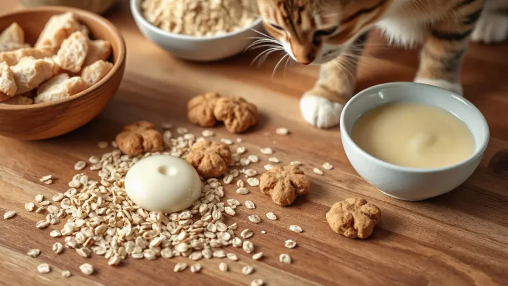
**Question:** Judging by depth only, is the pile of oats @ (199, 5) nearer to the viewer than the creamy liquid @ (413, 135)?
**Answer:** no

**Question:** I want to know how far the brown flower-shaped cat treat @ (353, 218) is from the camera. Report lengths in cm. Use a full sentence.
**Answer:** The range from the camera to the brown flower-shaped cat treat @ (353, 218) is 67.3 centimetres.

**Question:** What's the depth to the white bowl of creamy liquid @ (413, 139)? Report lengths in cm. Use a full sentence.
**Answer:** From where the picture was taken, the white bowl of creamy liquid @ (413, 139) is about 69.8 centimetres away.

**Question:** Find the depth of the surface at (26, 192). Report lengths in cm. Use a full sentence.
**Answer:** Judging by eye, the surface at (26, 192) is 71.3 centimetres from the camera.

